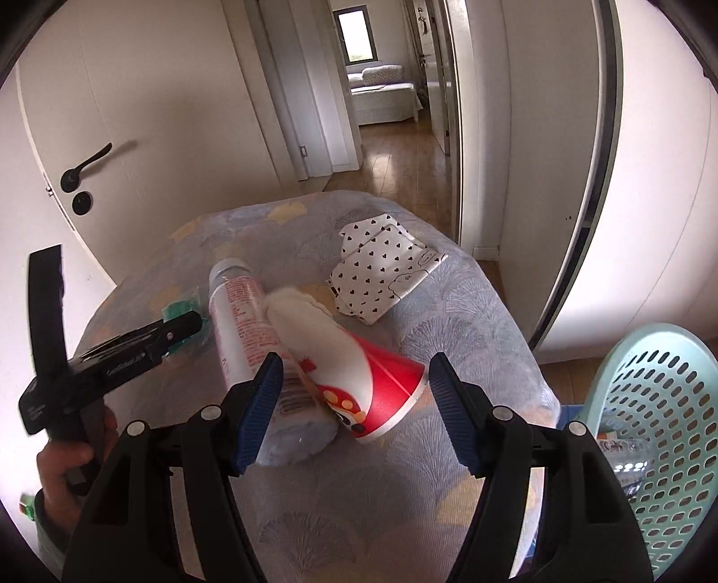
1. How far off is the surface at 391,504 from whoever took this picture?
about 11.1 centimeters
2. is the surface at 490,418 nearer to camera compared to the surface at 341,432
yes
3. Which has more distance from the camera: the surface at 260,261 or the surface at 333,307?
the surface at 260,261
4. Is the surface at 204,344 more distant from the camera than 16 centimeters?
yes
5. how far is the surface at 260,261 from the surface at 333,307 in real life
about 10.7 centimeters
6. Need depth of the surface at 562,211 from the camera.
about 48.7 centimeters
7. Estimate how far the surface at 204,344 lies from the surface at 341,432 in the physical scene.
about 14.5 centimeters
